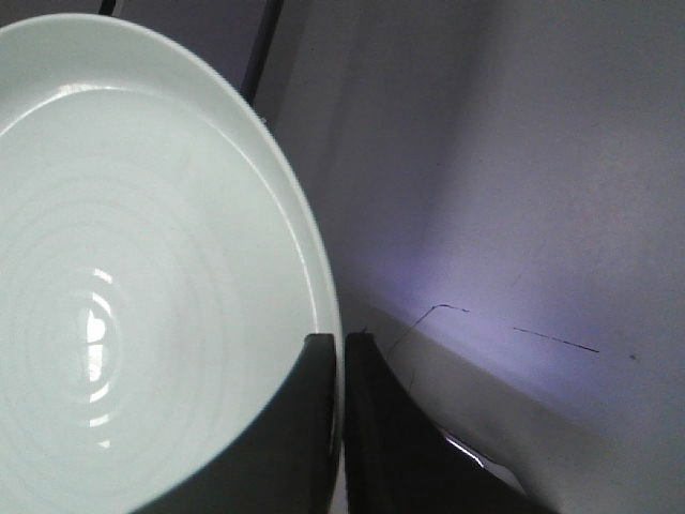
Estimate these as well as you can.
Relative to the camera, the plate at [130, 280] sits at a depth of 160 mm.
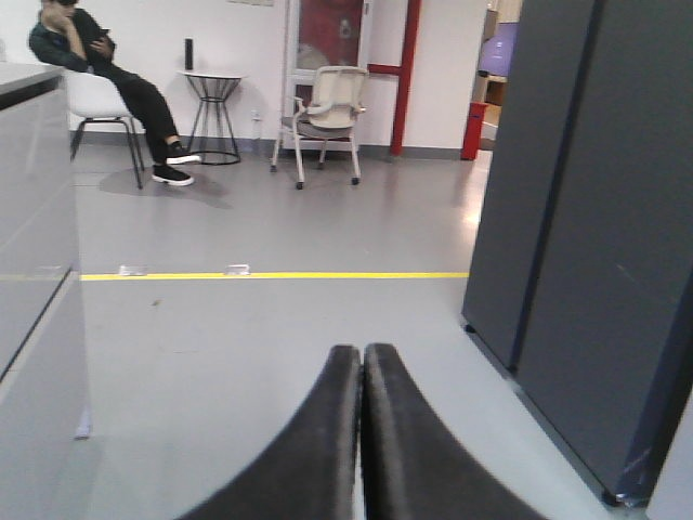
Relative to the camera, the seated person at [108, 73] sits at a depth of 3364 mm.
